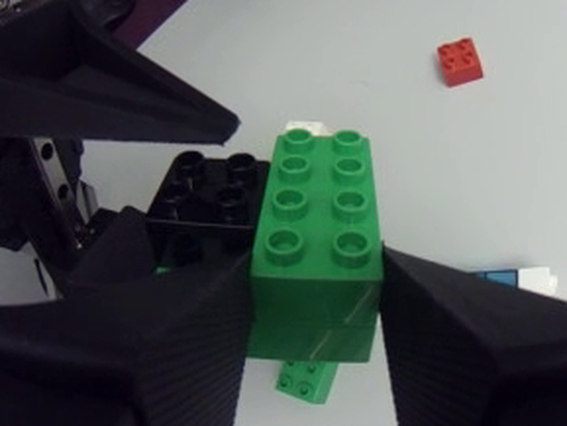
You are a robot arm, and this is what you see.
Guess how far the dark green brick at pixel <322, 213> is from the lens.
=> 11.5 centimetres.
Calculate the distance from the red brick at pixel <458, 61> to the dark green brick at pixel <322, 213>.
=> I'd say 27.0 centimetres.
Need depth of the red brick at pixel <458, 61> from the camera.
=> Close to 32.2 centimetres.
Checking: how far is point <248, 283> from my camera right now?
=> I'd estimate 10.2 centimetres.
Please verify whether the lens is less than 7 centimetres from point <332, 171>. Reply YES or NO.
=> NO
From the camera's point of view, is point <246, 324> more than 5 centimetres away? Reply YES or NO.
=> YES
